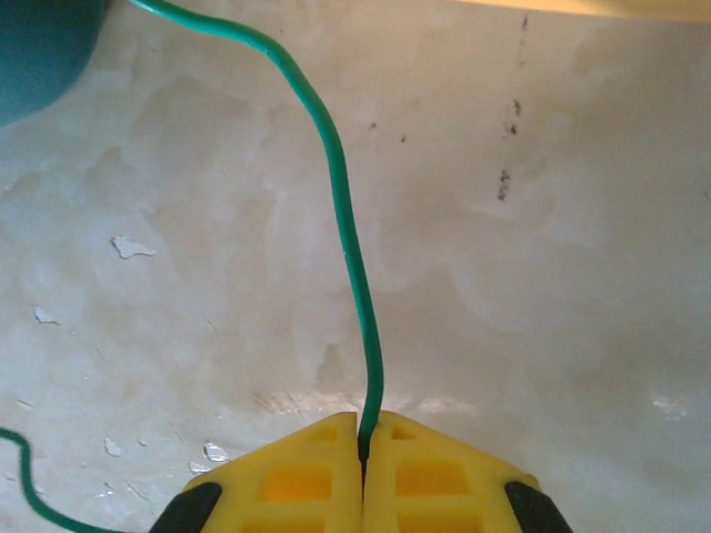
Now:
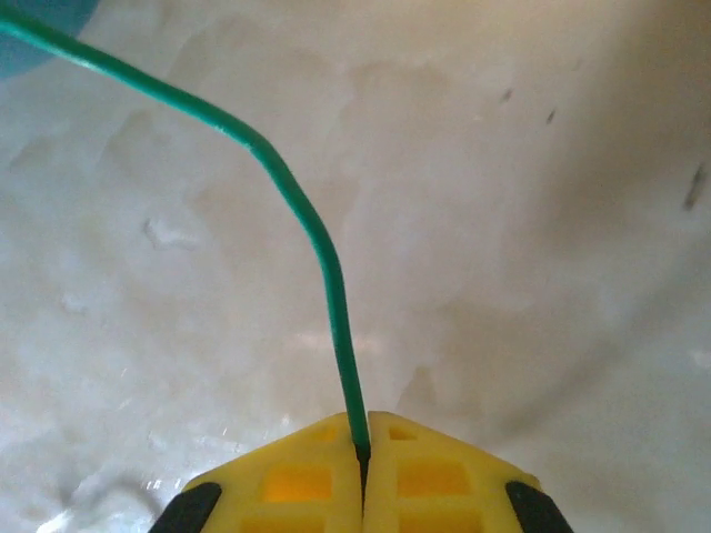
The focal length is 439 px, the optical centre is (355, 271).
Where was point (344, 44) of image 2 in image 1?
[262, 94]
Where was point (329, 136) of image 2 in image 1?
[253, 160]
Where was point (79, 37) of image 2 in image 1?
[69, 91]
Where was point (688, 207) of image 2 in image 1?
[500, 199]
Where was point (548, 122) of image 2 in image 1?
[403, 143]
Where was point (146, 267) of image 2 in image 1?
[110, 276]
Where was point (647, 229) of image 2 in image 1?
[478, 217]
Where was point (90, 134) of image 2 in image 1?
[72, 167]
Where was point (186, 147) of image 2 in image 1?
[147, 174]
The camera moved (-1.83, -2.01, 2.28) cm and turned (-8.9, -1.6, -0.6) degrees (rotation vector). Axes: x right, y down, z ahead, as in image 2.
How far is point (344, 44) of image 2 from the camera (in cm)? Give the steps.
In image 1: (262, 94)
Lens distortion: small
Corrected for the turn = (262, 94) rotated by (8.9, 1.6, 0.6) degrees = (270, 9)
Parallax in x = 270 - 344 = -74 px
Pixels from centre = 270 - 355 = -85 px
Depth = (focal length * move right - pixels from centre * move ahead) / parallax = (439 * (-1.83) - (-85) * 2.28) / (-74) = (-803.37 - (-193.8)) / (-74) = -609.57 / (-74) = 8.2 cm
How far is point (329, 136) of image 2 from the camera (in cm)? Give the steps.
In image 1: (253, 160)
Lens distortion: small
Corrected for the turn = (253, 160) rotated by (8.9, 1.6, 0.6) degrees = (262, 84)
Parallax in x = 262 - 329 = -67 px
Pixels from centre = 262 - 355 = -93 px
Depth = (focal length * move right - pixels from centre * move ahead) / parallax = (439 * (-1.83) - (-93) * 2.28) / (-67) = (-803.37 - (-212.04)) / (-67) = -591.33 / (-67) = 8.8 cm
